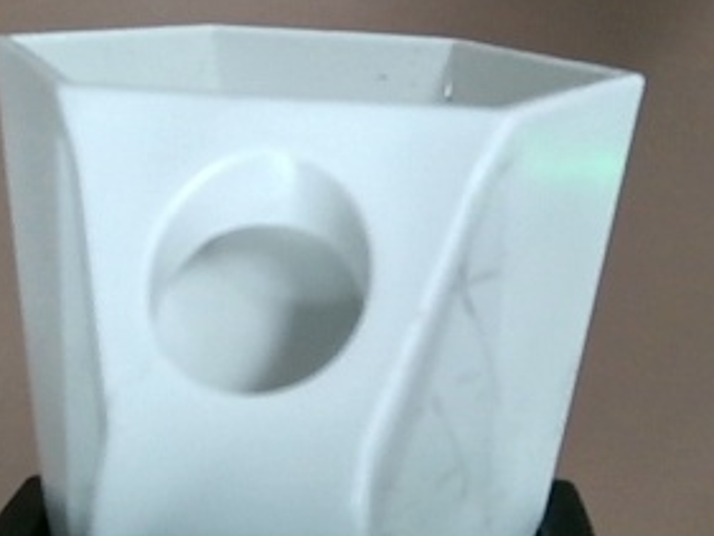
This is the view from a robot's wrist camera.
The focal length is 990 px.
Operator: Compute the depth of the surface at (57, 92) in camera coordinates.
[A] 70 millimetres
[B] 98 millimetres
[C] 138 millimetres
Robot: B
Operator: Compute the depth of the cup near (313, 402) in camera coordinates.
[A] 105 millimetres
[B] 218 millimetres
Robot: A
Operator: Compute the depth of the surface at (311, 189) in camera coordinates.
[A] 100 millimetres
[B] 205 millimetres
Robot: A
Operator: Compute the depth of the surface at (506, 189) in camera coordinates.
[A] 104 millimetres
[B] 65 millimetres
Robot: A
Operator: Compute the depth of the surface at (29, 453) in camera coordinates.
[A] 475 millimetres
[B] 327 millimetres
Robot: A
